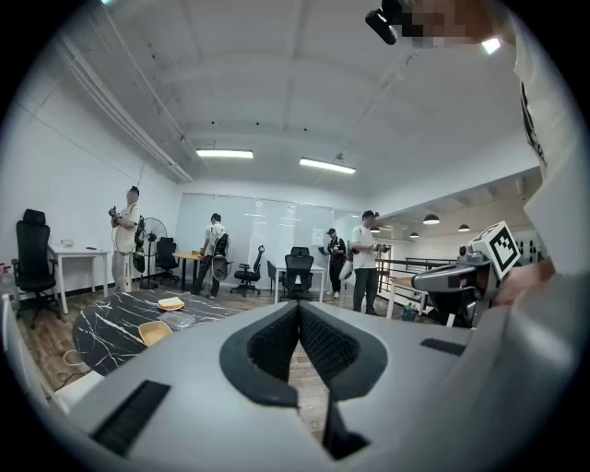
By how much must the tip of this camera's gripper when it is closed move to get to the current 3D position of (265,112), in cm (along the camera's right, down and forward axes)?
(-58.3, -248.5, 207.4)

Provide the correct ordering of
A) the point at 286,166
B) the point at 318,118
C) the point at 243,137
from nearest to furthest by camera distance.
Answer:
the point at 318,118 < the point at 243,137 < the point at 286,166

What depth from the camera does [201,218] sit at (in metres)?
3.173

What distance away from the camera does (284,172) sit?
365.4 cm

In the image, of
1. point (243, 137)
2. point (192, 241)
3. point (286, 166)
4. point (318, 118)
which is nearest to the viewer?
point (318, 118)

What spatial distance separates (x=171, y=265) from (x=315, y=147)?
4368 mm

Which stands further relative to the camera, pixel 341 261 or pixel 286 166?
pixel 286 166

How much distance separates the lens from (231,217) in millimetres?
3322

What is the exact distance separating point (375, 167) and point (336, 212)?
1798 mm

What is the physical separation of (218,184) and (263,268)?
2.518 meters

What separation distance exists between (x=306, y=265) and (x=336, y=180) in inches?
112.36

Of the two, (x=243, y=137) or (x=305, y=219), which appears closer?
(x=243, y=137)

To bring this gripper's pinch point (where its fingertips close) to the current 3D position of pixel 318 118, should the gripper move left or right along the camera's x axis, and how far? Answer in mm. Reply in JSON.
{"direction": "right", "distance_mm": 456}

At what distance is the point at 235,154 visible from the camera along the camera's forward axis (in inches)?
91.04

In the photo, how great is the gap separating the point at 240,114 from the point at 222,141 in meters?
0.906

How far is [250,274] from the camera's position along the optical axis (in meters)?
2.848

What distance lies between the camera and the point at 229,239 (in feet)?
7.976

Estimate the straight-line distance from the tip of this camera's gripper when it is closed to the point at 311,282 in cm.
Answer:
260.5

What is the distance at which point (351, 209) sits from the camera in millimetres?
3949

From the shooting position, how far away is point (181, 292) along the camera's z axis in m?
2.147

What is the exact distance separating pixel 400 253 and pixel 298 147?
4421mm

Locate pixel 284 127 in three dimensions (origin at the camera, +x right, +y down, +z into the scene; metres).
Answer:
(-0.232, -2.345, 2.557)

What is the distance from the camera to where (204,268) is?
7.203 ft

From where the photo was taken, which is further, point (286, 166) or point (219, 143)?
point (286, 166)

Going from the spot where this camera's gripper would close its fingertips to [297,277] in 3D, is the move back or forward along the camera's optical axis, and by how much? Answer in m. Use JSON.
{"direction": "forward", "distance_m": 2.301}

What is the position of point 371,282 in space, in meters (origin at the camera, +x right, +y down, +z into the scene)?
(1.232, 0.749, 2.010)

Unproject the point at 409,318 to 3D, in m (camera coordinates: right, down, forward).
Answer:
(1.738, 1.255, 1.572)
